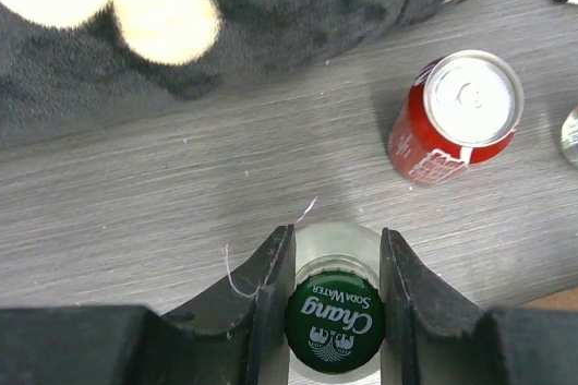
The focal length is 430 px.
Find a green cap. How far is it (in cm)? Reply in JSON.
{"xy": [334, 324], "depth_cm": 10.9}
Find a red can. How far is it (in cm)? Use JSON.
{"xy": [460, 116], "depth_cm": 22.8}
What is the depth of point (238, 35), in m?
0.21
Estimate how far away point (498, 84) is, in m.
0.23
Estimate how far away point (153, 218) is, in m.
0.33
